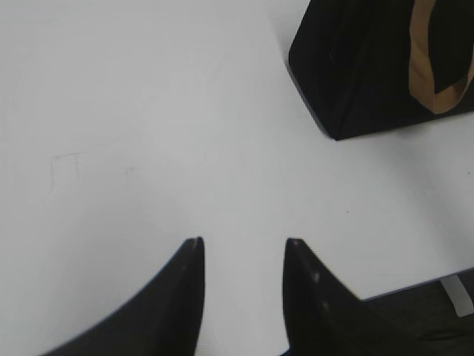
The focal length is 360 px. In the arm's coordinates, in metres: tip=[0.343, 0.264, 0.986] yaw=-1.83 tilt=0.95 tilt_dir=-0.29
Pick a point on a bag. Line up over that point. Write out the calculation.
Bag: pixel (379, 84)
Where the gripper would land: (228, 352)
Error right in the image: about 0.140 m
Error up in the image: about 0.230 m
Image right, in the arm's axes = (cos(yaw), sin(yaw)) = (cos(-1.83), sin(-1.83)) = (-0.256, -0.967)
Image up, in the arm's axes = (-sin(yaw), cos(yaw)) = (0.967, -0.256)
Move = error right * image right + error up * image up = 0.140 * (-0.256, -0.967) + 0.230 * (0.967, -0.256) = (0.187, -0.194) m
New position = tip + move = (0.343, 0.264) + (0.187, -0.194) = (0.530, 0.070) m
Length of the move = sqrt(0.187^2 + (-0.194)^2) = 0.269 m
Lined up before moving (within 0.02 m)? 0.269 >= 0.02, so no
